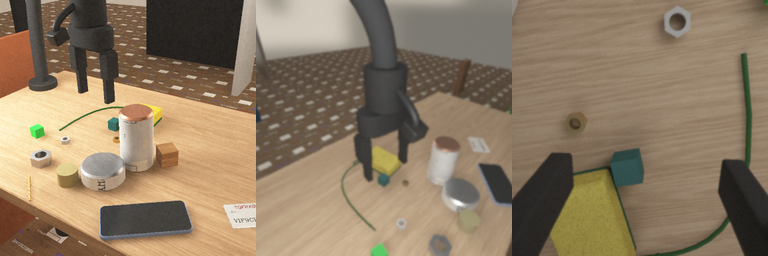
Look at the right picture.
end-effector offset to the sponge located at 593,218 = 47 mm left, 75 mm down, 59 mm forward
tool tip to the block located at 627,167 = 75 mm
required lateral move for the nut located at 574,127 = left
